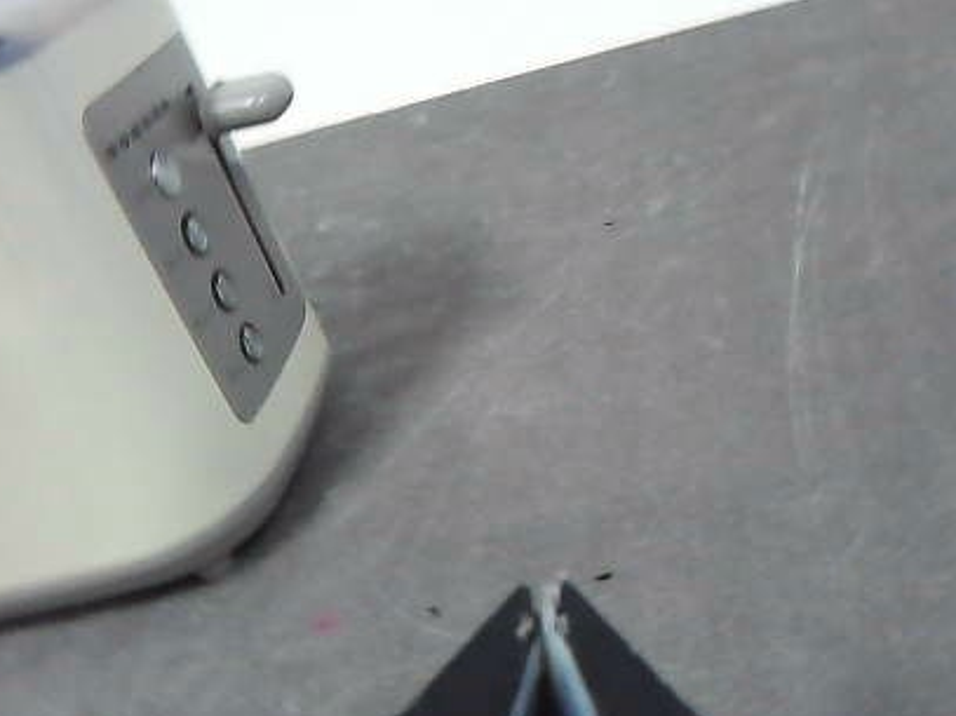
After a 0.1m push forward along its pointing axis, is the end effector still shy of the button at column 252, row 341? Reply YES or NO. YES.
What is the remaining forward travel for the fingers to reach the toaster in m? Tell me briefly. Roughly 0.185m ahead of the tips.
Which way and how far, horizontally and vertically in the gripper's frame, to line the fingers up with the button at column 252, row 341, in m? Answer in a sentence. Move 0.101m to the left and 0.038m down.
